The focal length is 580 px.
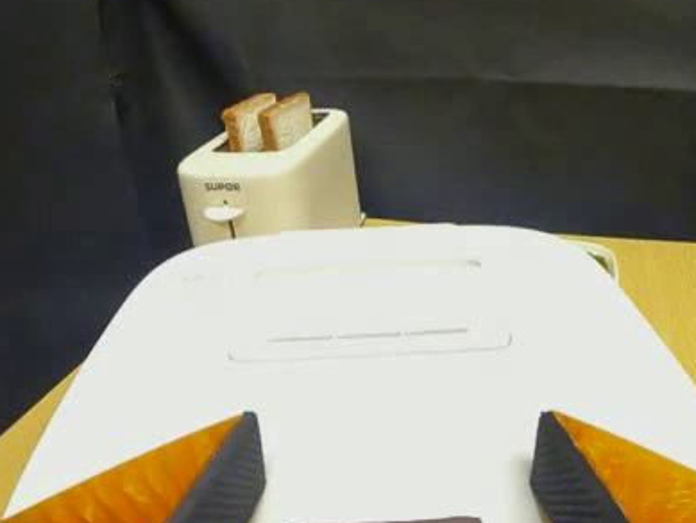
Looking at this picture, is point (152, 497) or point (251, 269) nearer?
point (152, 497)

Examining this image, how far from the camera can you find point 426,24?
0.657 m

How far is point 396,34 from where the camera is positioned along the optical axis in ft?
2.209

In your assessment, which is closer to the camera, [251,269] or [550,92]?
[251,269]

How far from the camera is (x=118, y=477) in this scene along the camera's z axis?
0.392 feet

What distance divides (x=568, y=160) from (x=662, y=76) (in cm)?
17.9

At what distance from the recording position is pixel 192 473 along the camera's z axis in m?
0.127

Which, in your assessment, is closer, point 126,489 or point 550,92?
point 126,489

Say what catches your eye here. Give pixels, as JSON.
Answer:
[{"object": "closed rice cooker", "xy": [371, 368]}]

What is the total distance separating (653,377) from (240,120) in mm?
425

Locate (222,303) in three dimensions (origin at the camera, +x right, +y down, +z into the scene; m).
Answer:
(-0.057, 0.022, 0.255)

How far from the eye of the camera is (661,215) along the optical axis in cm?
69.0

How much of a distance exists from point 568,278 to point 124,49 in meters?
0.757

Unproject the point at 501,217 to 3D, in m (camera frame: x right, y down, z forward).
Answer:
(0.210, -0.066, 0.760)

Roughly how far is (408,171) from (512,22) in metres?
0.266

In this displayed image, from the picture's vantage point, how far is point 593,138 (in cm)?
66.9

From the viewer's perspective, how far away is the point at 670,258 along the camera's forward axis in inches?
22.13

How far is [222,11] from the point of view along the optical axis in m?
0.709
